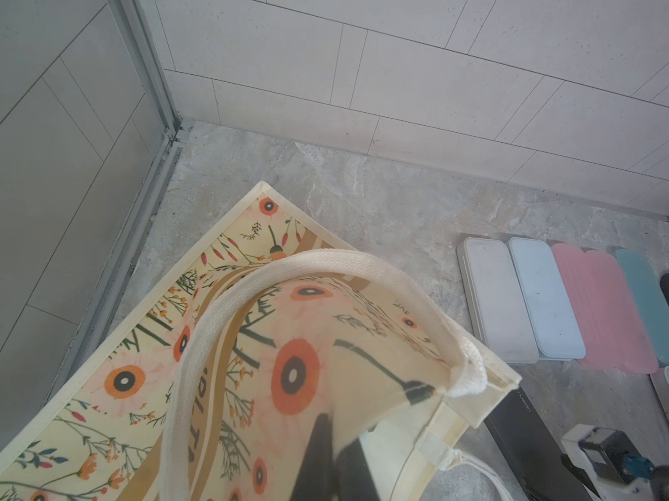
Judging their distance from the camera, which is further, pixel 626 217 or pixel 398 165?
pixel 626 217

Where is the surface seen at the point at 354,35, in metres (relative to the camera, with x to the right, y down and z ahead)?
(0.029, -0.295, 0.424)

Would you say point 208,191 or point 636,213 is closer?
point 208,191

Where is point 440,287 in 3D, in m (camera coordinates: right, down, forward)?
(0.179, 0.060, 0.473)

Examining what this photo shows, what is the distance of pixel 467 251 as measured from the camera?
48.6 centimetres

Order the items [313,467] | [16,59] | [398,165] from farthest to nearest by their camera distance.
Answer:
[398,165], [16,59], [313,467]

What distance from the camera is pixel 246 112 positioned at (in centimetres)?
53.4

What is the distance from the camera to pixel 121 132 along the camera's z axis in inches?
17.38

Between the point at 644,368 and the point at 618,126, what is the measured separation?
0.400m

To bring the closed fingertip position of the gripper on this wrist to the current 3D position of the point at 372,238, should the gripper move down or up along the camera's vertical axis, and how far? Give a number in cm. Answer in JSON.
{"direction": "up", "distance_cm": 7.2}

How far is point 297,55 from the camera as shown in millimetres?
451

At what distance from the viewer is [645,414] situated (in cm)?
44.0

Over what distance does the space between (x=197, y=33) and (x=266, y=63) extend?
102 mm

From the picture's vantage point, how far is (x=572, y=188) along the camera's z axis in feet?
2.101

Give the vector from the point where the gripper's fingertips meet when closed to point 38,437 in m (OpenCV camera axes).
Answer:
(-0.278, 0.110, 0.161)

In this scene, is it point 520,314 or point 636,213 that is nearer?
point 520,314

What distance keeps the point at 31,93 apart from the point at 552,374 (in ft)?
2.520

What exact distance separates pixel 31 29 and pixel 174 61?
19.3 centimetres

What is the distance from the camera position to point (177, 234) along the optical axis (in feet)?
1.421

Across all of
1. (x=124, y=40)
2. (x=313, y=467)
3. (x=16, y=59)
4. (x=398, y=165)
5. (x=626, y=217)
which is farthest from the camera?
(x=626, y=217)

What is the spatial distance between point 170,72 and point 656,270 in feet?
3.323

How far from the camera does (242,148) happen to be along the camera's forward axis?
1.732 ft

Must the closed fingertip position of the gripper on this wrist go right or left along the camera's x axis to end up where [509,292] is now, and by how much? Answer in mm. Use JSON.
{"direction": "right", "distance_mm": 296}

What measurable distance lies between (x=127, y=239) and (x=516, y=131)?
70.0cm

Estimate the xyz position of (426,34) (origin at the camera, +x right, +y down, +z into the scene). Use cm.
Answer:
(13.3, -29.1, 41.7)

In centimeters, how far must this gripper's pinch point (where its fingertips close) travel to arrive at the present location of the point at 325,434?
1.8

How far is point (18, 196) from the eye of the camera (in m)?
0.301
